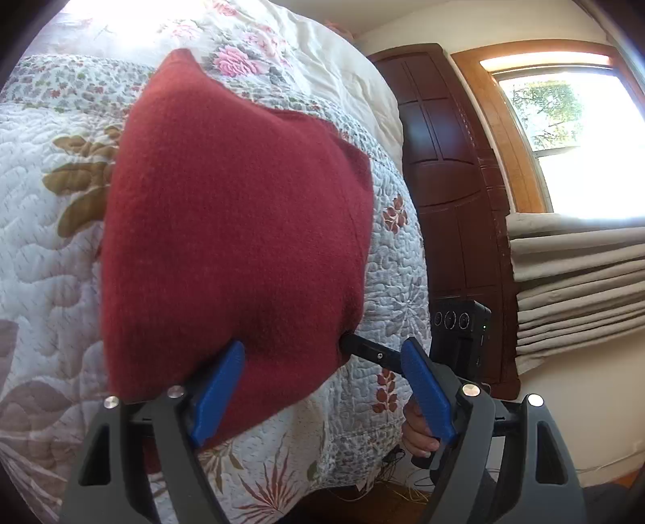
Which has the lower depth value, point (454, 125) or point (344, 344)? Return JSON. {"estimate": "point (344, 344)"}
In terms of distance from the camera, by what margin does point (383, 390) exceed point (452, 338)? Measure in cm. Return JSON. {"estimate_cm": 16.5}
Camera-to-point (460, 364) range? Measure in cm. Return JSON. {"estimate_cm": 22.7}
